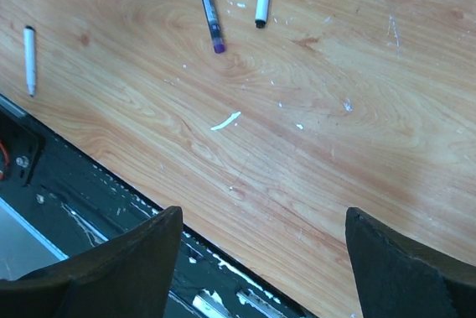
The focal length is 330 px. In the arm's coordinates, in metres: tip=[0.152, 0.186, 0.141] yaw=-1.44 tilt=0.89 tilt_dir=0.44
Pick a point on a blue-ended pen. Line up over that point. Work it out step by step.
Blue-ended pen: at (211, 15)
Spot straight below the gripper: (314, 189)
Gap right in the picture ≈ -0.095 m
Gap up in the picture ≈ 0.158 m
Picture right, in the arm's axes = (cos(yaw), sin(yaw)) = (cos(-1.44), sin(-1.44)) = (0.130, -0.991)
Picture up, in the arm's axes = (-sin(yaw), cos(yaw)) = (0.991, 0.130)
Move = gap right · picture right + gap up · picture up = -0.095 · (0.130, -0.991) + 0.158 · (0.991, 0.130) = (0.144, 0.115) m
New position = tip + move = (0.152, 0.186) + (0.144, 0.115) = (0.296, 0.301) m
Distance to move = √(0.144² + 0.115²) = 0.184 m
Lined up to begin with (within 0.02 m)? 0.184 ≥ 0.02, so no
